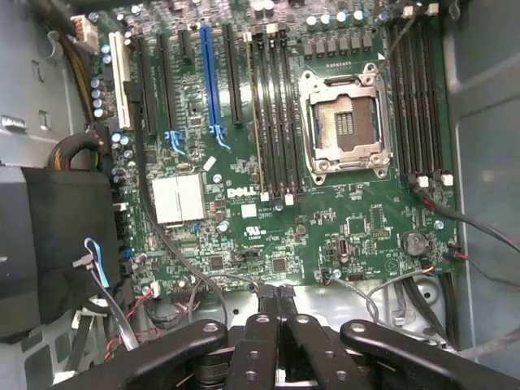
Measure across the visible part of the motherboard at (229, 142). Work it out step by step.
Actual size ~ 31.1 cm
Edges: (112, 151), (448, 128)
Size in pixels = sqrt((448 - 112)**2 + (151 - 128)**2) = 337 px
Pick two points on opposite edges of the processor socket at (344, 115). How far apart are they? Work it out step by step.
Actual size ~ 8.4 cm
Edges: (340, 76), (350, 170)
Size in pixels = sqrt((350 - 340)**2 + (170 - 76)**2) = 95 px
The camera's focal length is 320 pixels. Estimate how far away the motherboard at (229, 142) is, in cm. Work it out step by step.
Distance from the camera = focal length * actual size / size in pixels = 320 * 31.1 / 337 = 29.5 cm
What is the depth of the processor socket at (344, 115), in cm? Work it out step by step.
Distance from the camera = focal length * actual size / size in pixels = 320 * 8.4 / 95 = 28.3 cm
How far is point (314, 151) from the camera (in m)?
0.29
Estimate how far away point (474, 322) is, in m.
0.28
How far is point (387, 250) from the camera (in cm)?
29.4
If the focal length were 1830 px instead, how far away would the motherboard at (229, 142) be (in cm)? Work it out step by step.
Distance from the camera = focal length * actual size / size in pixels = 1830 * 31.1 / 337 = 168.9 cm
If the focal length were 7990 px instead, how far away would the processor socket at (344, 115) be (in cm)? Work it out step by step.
Distance from the camera = focal length * actual size / size in pixels = 7990 * 8.4 / 95 = 706.5 cm
